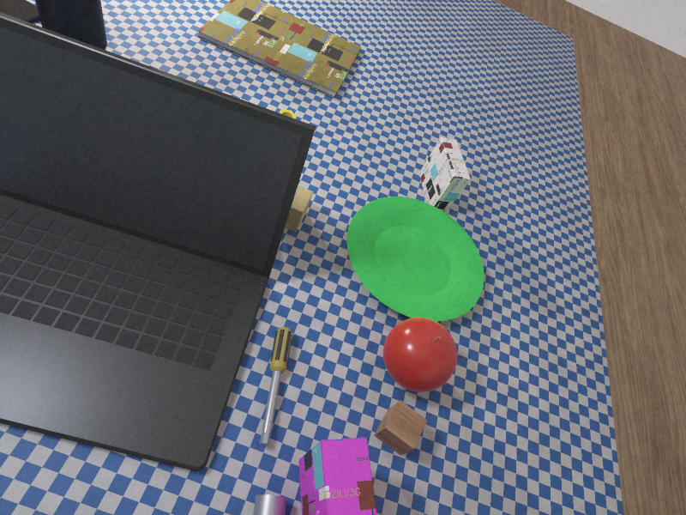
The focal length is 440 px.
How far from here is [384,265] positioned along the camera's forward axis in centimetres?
57.9

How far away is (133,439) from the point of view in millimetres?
384

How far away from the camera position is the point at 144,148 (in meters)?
0.418

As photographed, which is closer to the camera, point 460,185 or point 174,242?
point 174,242

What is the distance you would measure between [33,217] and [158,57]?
1.117ft

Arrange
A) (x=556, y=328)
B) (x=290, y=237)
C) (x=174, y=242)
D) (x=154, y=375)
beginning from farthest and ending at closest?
(x=556, y=328)
(x=290, y=237)
(x=174, y=242)
(x=154, y=375)

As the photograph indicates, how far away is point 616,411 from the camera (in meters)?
1.686

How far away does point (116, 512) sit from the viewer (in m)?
0.363

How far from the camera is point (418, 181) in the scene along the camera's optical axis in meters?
0.696

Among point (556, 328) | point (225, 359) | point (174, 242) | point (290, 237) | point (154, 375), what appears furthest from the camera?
point (556, 328)

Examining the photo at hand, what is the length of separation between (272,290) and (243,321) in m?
0.058

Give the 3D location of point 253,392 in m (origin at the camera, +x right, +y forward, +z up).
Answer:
(-0.091, 0.447, -0.136)

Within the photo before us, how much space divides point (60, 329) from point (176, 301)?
10.5cm

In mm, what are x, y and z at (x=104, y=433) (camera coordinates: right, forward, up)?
(-205, 380, -152)

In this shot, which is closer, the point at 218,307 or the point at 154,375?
the point at 154,375

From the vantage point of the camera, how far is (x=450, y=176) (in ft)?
2.010

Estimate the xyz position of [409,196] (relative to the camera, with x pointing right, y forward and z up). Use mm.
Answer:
(101, 670, 92)

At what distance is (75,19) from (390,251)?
522 millimetres

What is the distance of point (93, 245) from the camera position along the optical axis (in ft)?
1.541

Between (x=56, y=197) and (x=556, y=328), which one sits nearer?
(x=56, y=197)

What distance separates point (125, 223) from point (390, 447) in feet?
1.207

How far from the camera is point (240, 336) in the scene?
46.3 cm

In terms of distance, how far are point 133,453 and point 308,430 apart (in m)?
0.158
